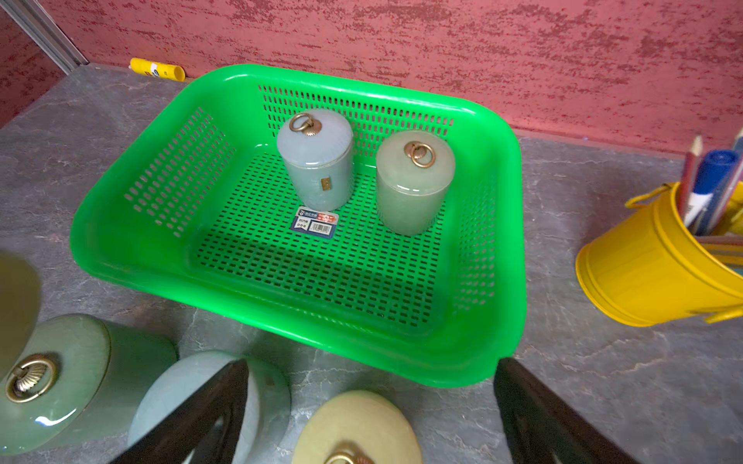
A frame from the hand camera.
In its own camera frame, must the tool tip rise or drop to point straight at the grey-blue tea canister near 315,136?
Up.
Is the gripper currently to the right of the small sticker near 315,223, so that it must move left? Reply YES or NO.
YES.
would 30 centimetres of forward travel leave the gripper short of the green basket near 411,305
Reply YES or NO.
NO.
how far sideways is the green basket from the tool tip
No need to be exact. Write numbers in words.
Right five centimetres.
